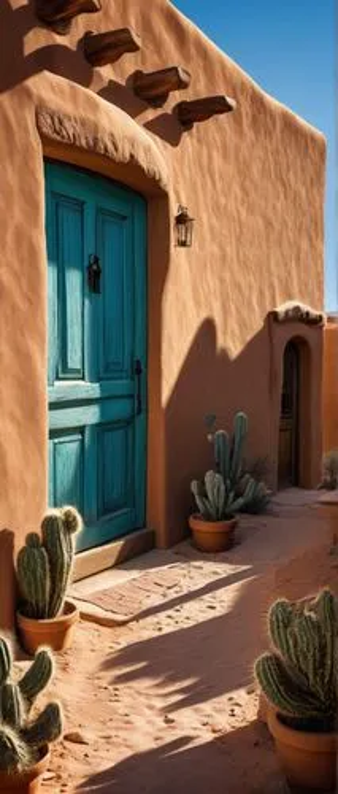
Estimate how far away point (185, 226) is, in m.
5.562
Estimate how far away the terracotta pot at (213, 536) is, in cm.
546.5
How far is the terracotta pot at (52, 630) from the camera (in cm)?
359.0
